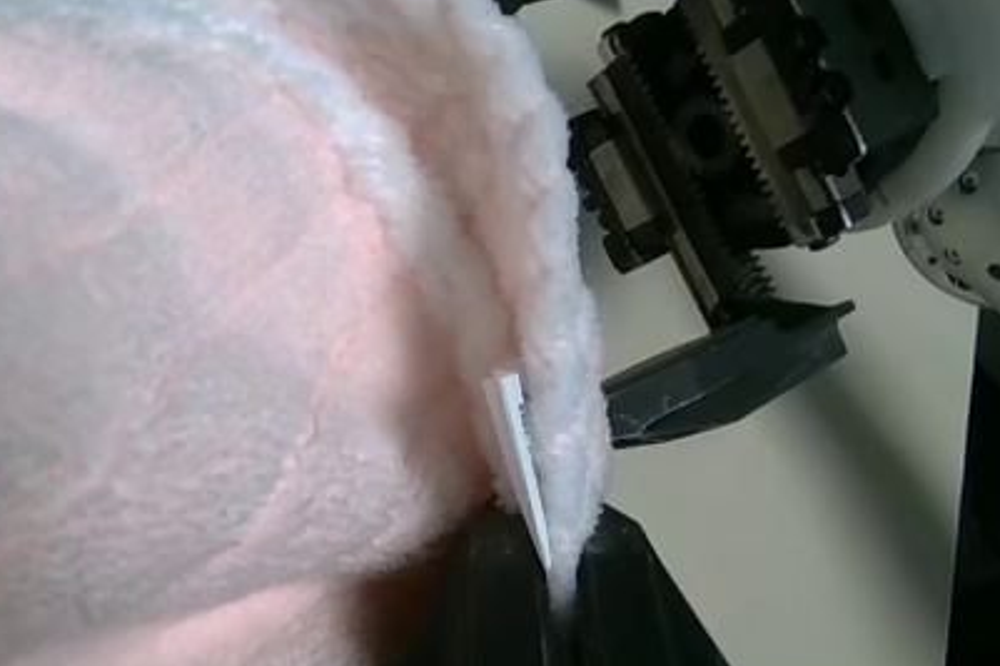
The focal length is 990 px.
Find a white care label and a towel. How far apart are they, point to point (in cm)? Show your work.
White care label: at (504, 390), depth ≈ 9.8 cm
Towel: at (83, 308), depth ≈ 9.6 cm
Gap in the image plane ≈ 4.2 cm
Depth gap = 9.8 − 9.6 = 0.2 cm
Straight-line distance = √(gap in the image plane² + depth gap²) = √(4.2² + 0.2²) = 4.2 cm
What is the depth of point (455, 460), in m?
0.111
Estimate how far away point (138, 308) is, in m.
0.098
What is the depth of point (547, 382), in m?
0.101
